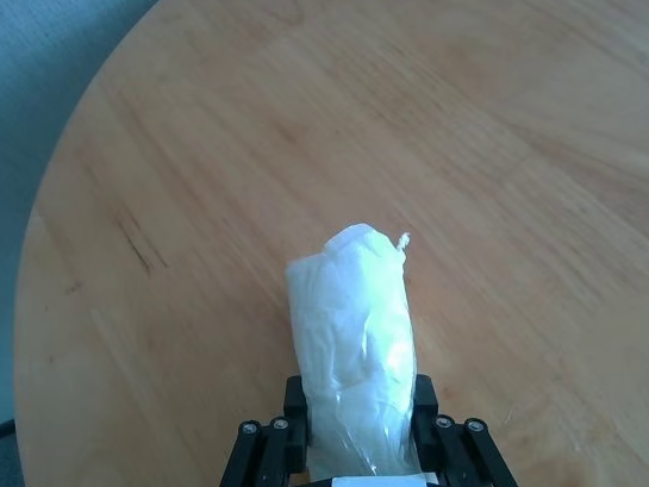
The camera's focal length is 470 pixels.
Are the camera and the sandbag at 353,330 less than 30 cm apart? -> Yes.
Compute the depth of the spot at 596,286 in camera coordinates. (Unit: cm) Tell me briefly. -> 20.0 cm or so.
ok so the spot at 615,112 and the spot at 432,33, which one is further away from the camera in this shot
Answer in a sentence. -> The spot at 432,33 is farther.
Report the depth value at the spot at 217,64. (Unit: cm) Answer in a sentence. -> I'd say 29.6 cm.
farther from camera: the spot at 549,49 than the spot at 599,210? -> Yes.
